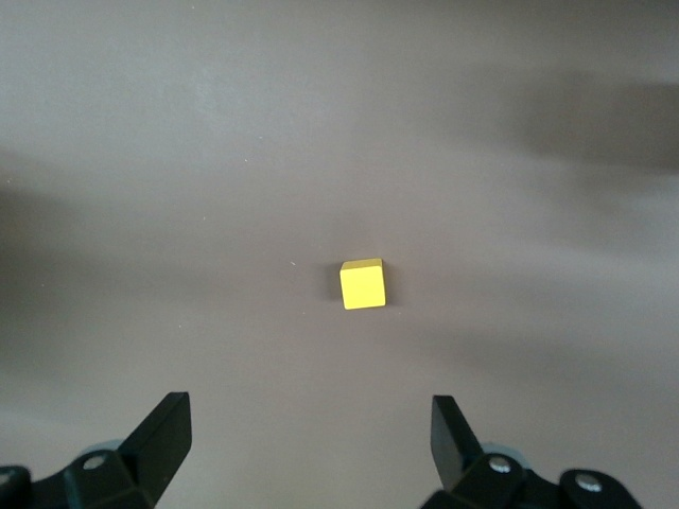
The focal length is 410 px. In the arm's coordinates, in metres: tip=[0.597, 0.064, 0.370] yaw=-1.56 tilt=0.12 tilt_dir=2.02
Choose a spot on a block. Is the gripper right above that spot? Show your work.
Block: pixel (362, 276)
Going straight down, the gripper lands at: (362, 254)
Offset right in the image ≈ 0.003 m
Offset up in the image ≈ -0.018 m
Image right, in the arm's axes = (cos(yaw), sin(yaw)) = (cos(-1.56), sin(-1.56)) = (0.011, -1.000)
Image up, in the arm's axes = (-sin(yaw), cos(yaw)) = (1.000, 0.011)
Move = offset right × image right + offset up × image up = 0.003 × (0.011, -1.000) + (-0.018) × (1.000, 0.011) = (-0.018, -0.003) m
New position = tip + move = (0.597, 0.064) + (-0.018, -0.003) = (0.579, 0.061) m
Distance to move = √((-0.018)² + (-0.003)²) = 0.018 m
Lined up (within 0.02 m)? 0.018 < 0.02, so yes
